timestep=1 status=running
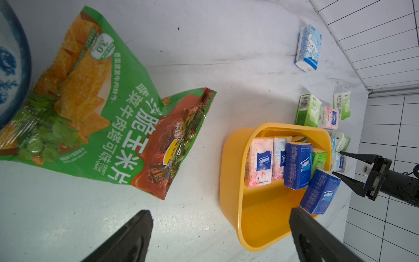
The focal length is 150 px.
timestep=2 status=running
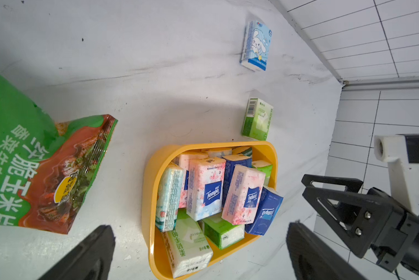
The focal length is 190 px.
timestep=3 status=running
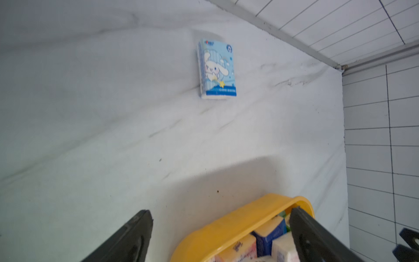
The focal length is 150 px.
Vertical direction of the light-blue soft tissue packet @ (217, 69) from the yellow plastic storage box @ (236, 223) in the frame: up
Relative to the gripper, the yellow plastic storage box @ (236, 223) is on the right.
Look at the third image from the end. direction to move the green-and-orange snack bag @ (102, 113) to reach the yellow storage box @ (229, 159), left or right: right
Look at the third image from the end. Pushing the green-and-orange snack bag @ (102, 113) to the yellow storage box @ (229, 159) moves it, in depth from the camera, farther
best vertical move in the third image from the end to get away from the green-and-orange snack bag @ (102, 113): down
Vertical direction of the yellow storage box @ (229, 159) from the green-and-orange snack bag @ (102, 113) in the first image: down
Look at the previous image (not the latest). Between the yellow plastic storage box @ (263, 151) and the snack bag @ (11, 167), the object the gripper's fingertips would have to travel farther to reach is the yellow plastic storage box.
